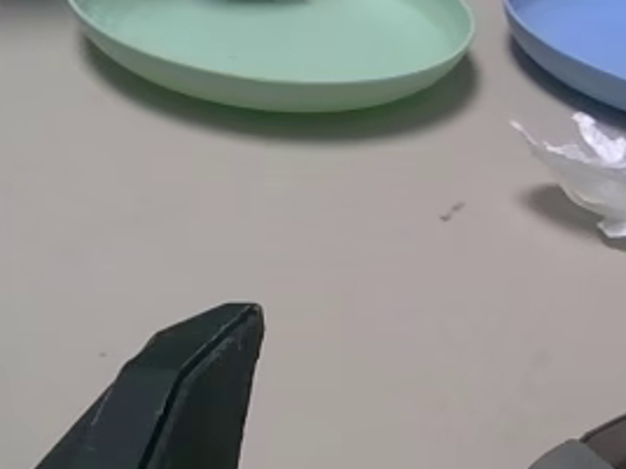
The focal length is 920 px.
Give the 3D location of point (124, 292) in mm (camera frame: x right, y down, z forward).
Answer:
(-53, 17, 272)

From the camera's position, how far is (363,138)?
1.208ft

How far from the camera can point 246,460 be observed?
8.84 inches

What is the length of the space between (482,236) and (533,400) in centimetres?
8.0

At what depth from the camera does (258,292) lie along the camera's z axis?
27.9 cm

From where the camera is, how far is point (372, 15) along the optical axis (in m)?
0.479

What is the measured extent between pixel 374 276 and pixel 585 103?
0.617 feet

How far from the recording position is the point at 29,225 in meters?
0.294

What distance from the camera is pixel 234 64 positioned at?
1.335 feet

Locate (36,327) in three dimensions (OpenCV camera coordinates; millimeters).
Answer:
(-73, 25, 255)

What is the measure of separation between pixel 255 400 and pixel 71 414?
0.149 feet

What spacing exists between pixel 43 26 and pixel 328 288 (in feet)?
0.677

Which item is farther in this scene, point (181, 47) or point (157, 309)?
point (181, 47)

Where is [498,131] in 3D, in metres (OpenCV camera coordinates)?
(0.080, -0.044, 0.388)

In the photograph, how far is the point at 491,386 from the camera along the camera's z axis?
0.840ft

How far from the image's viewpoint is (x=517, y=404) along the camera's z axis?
251 millimetres

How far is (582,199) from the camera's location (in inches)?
13.20

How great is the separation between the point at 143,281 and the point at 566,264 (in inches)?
5.55

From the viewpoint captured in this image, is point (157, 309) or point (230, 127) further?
point (230, 127)

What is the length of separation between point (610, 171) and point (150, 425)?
0.263m
